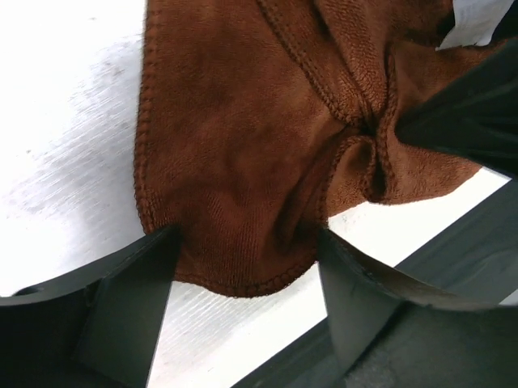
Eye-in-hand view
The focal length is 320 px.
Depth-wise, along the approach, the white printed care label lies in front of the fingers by 3 in.
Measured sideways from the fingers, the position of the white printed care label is 4 in right.
